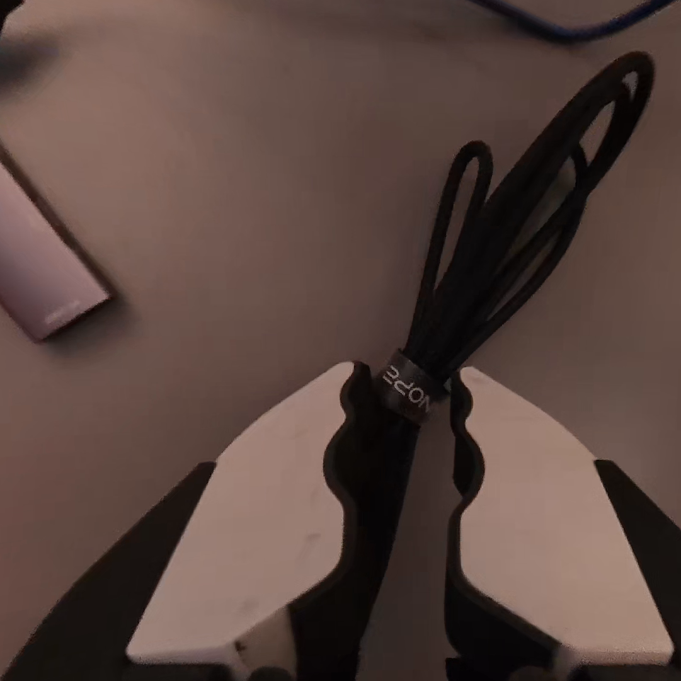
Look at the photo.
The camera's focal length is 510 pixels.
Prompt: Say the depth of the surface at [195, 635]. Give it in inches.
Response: about 2.5 inches

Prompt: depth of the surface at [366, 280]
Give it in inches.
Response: about 6.0 inches

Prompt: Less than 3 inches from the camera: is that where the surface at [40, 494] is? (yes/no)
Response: no

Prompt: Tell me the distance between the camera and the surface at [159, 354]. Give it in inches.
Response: about 5.7 inches

